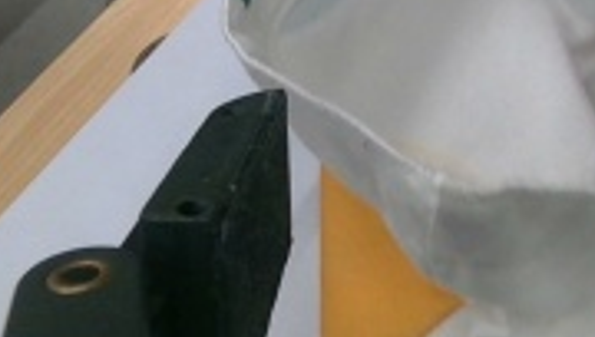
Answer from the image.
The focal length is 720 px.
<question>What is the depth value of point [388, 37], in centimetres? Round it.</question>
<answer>Somewhere near 24 centimetres.</answer>
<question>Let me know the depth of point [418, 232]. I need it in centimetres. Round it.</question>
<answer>That's 16 centimetres.</answer>
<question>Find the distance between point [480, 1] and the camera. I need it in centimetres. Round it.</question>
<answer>Point [480, 1] sits about 24 centimetres away.</answer>
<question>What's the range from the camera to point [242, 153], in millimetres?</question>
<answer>That's 88 millimetres.</answer>
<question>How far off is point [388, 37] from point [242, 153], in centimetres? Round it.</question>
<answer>I'd say 16 centimetres.</answer>
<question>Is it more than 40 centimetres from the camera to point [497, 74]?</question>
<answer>no</answer>
